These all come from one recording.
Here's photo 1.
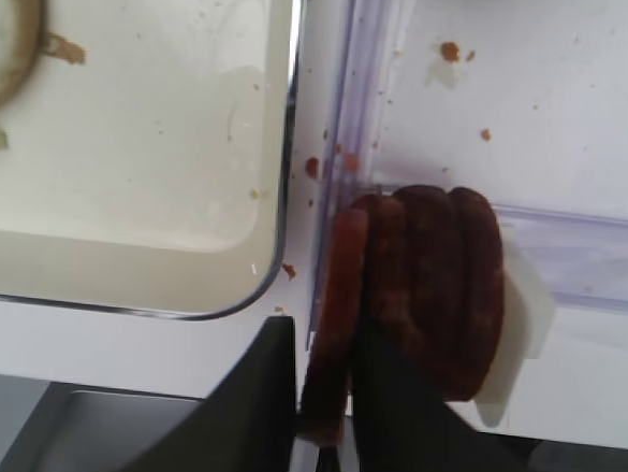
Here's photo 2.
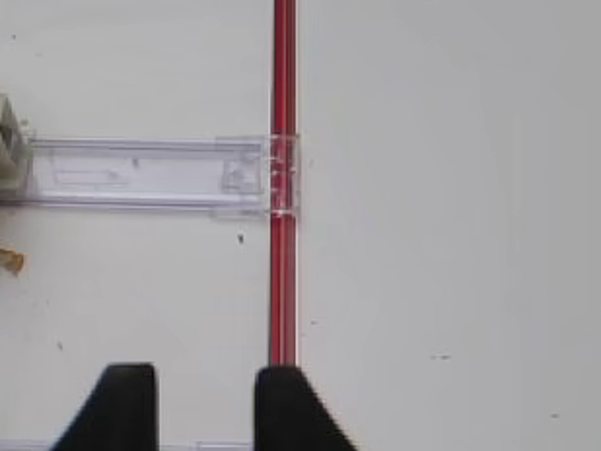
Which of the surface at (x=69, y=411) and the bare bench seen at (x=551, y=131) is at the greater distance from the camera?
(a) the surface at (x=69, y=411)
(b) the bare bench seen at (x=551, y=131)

b

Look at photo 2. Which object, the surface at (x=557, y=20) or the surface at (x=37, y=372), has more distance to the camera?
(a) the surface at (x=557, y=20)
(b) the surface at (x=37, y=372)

a

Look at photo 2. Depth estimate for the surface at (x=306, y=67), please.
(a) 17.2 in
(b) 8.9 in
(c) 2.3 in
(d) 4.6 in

a

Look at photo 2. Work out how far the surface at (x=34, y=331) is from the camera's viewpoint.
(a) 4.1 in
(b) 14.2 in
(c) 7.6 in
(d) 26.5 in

b

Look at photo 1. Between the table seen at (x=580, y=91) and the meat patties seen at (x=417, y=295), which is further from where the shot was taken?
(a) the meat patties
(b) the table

b

